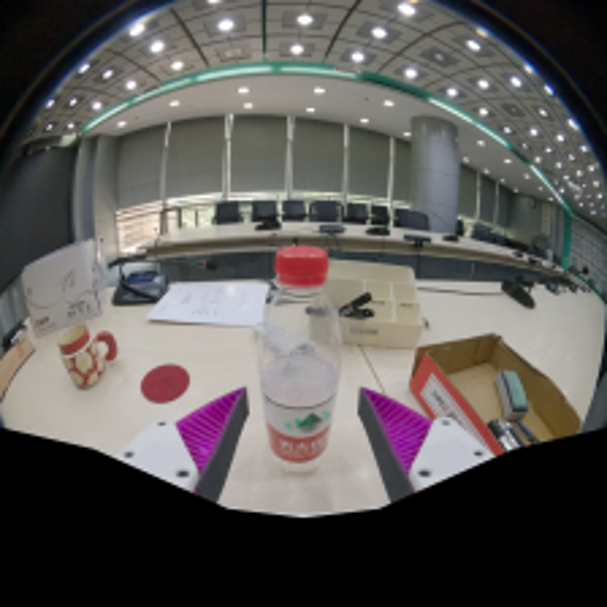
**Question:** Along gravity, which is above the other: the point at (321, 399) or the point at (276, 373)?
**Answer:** point at (276, 373)

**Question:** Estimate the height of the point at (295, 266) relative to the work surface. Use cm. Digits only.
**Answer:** 21.9

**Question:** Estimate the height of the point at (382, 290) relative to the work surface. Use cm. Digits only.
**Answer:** 8.2

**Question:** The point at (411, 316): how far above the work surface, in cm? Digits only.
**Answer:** 5.2

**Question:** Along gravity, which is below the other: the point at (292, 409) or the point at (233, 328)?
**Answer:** point at (233, 328)

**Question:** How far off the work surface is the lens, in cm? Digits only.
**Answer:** 25.9

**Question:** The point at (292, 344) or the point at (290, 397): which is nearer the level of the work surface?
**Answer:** point at (290, 397)

